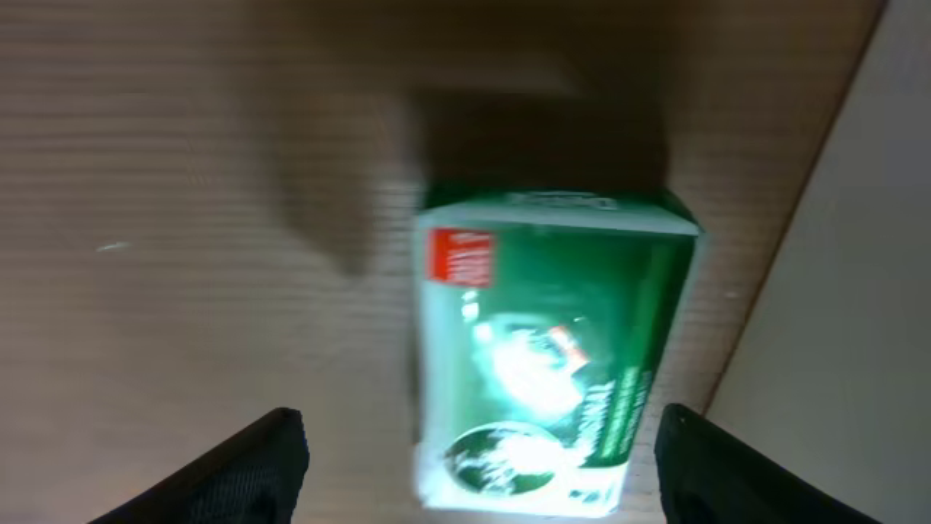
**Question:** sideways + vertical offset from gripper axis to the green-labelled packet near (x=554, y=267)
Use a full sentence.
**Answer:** In the gripper's own frame, pointing the fingers straight at the green-labelled packet near (x=554, y=267) calls for a shift of 0.7 inches to the right and 1.3 inches up.

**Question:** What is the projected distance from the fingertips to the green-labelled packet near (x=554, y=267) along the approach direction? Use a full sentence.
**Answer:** To be level with the green-labelled packet near (x=554, y=267), the gripper must still advance 0.3 inches.

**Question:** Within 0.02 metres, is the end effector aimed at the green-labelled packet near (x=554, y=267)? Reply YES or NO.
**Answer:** NO

